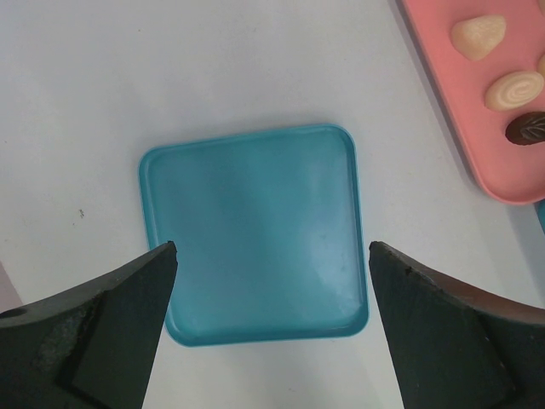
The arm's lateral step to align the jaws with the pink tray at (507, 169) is 18.9 centimeters to the right.
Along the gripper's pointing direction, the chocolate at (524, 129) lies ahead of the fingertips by 12.0 centimeters.
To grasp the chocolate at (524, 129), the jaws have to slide right.
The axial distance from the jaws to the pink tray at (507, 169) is 10.9 centimeters.
